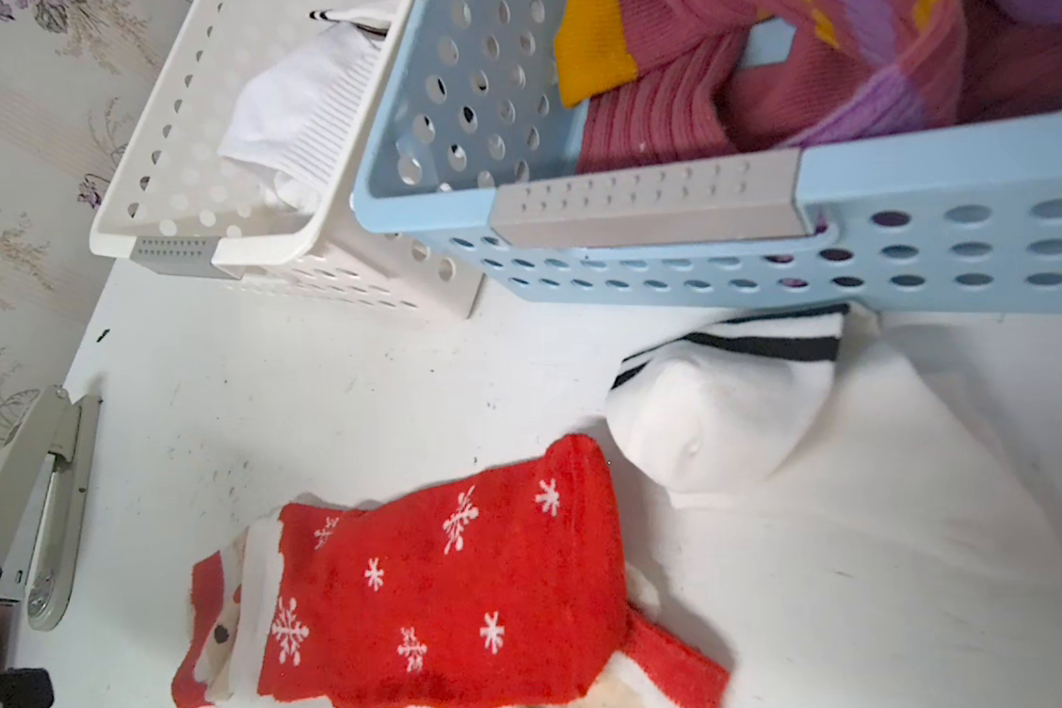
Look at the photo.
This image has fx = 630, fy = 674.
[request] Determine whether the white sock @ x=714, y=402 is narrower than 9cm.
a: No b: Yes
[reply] b: Yes
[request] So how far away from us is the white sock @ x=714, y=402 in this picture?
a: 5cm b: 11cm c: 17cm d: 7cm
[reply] c: 17cm
